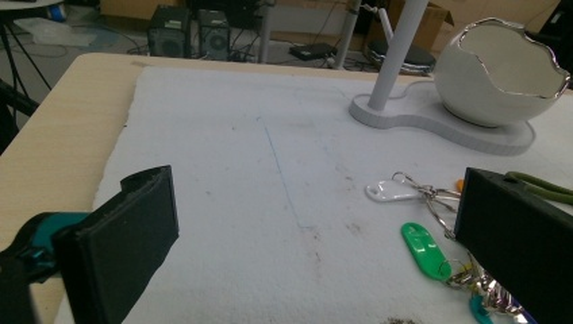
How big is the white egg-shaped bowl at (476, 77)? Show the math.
True size ≈ 12.4 cm
Edges: (456, 37), (534, 115)
Apparent size = √((534 - 456)² + (115 - 37)²) = 110 px
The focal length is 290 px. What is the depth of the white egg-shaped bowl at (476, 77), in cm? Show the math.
Distance = focal length · true size / apparent size = 290 · 12.4 / 110 = 32.7 cm
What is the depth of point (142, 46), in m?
2.015
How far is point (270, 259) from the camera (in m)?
0.189
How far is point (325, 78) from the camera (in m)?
0.427
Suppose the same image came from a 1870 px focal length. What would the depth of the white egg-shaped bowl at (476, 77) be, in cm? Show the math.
Distance = focal length · true size / apparent size = 1870 · 12.4 / 110 = 210.8 cm
